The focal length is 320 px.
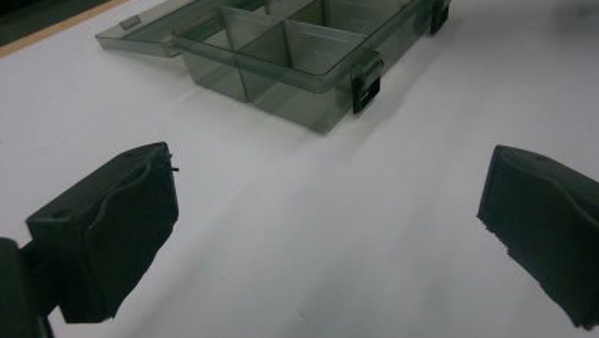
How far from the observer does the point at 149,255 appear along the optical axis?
0.258ft

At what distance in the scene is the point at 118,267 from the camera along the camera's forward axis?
2.73 inches

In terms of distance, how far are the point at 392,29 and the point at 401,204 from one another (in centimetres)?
11.9

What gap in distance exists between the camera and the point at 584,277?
61mm

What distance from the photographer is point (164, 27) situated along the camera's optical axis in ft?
1.080

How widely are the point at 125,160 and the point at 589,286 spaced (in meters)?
0.103

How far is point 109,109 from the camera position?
0.245m

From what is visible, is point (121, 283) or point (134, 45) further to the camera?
point (134, 45)

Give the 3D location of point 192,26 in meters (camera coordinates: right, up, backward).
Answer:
(-0.078, 0.104, -0.237)

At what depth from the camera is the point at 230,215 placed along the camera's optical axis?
6.53 inches

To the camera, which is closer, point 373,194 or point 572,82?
point 373,194

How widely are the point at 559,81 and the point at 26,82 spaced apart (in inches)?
16.59

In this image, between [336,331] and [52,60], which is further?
[52,60]

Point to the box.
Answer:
(288, 58)

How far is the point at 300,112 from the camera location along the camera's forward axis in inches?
7.68

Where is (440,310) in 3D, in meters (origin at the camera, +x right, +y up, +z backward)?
(0.054, -0.054, -0.123)

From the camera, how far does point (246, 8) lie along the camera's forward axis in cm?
26.8

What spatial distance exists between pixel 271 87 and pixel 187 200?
0.268ft
